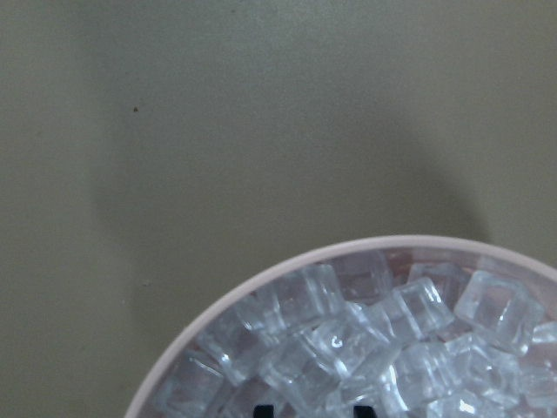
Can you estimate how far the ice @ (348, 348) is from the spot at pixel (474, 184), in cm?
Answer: I get 12.1 centimeters.
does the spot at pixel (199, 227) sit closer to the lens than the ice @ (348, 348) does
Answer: Nope.
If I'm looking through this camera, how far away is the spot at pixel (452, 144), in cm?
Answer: Its depth is about 22.0 centimeters.
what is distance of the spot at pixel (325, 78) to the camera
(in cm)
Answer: Depth: 21.8 centimeters.
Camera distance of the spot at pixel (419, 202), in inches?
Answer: 8.8 inches or so.
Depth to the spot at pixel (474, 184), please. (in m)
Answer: Maybe 0.222 meters.
